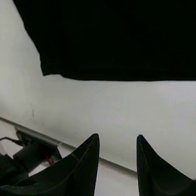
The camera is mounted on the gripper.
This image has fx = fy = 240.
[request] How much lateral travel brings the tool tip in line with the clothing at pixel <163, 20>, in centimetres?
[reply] Looks like 4.0 centimetres to the right.
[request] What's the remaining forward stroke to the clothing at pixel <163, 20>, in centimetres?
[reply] 12.4 centimetres or so.
